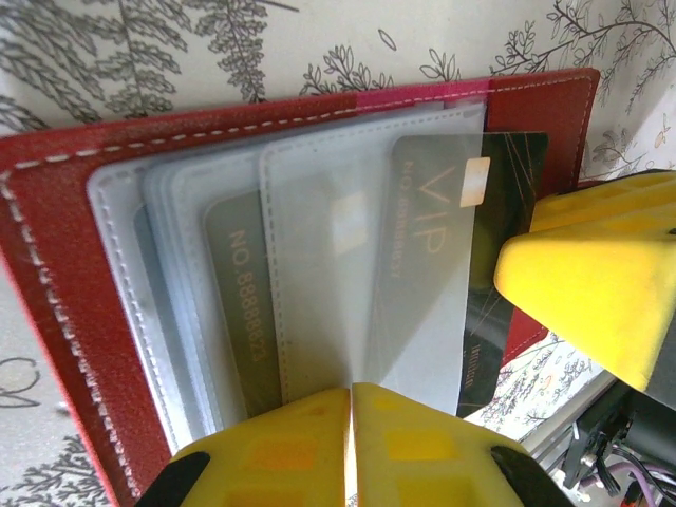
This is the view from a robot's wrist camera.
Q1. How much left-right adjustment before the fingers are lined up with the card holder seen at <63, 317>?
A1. Left: 4 cm.

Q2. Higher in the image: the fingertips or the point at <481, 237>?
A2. The point at <481, 237>.

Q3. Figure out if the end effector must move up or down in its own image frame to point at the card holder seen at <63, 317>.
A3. Up.

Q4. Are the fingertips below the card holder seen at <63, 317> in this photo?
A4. Yes.

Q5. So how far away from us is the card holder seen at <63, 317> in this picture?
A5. 6 cm.

